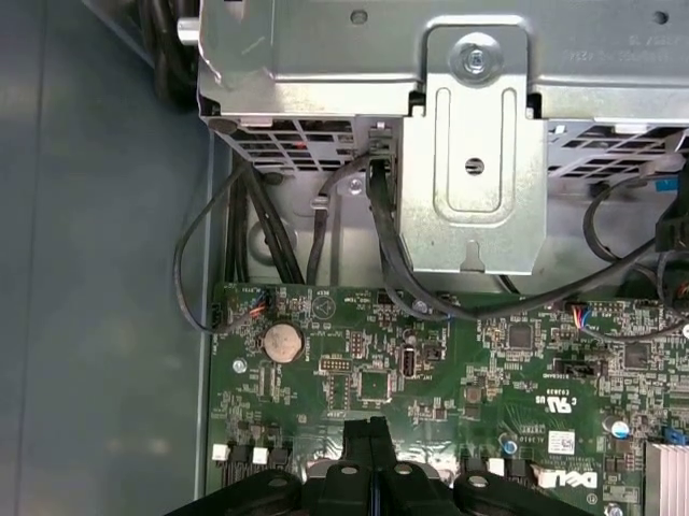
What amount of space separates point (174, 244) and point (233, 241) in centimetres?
5.6

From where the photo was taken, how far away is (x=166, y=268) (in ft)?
0.60

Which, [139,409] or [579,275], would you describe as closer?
[139,409]

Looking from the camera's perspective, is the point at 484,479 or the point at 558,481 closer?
the point at 484,479

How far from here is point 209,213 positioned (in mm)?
225

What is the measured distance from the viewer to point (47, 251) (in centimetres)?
11.6

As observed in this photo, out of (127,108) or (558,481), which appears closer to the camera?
(127,108)

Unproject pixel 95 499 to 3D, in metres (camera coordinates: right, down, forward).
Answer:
(-0.082, 0.079, 0.140)

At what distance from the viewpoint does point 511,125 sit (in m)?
0.14

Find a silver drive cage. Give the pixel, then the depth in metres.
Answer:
(468,149), 0.142 metres

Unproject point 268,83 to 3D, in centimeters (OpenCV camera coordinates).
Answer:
(-2.6, -6.3, 14.9)

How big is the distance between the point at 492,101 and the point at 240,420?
0.19 m

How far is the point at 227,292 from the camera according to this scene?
23.1 centimetres

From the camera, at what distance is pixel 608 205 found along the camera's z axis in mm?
232

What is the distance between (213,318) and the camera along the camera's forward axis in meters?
0.22

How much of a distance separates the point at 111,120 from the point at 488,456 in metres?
0.23

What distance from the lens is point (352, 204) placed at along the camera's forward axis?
0.24 metres

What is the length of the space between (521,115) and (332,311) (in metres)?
0.13
